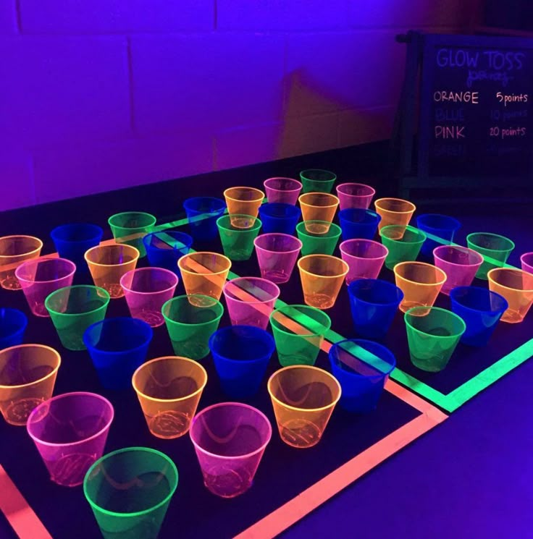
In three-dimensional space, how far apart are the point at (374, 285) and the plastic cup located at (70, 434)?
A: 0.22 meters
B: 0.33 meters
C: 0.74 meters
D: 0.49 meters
D
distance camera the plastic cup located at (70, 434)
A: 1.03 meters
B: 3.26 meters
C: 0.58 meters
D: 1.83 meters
A
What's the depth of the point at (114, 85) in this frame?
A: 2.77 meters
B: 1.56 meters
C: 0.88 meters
B
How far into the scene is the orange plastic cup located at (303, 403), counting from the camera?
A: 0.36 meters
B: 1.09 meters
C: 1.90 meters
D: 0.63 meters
B
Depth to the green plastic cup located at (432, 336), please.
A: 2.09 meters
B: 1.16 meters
B
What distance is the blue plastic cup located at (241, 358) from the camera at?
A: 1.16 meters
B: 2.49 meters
A
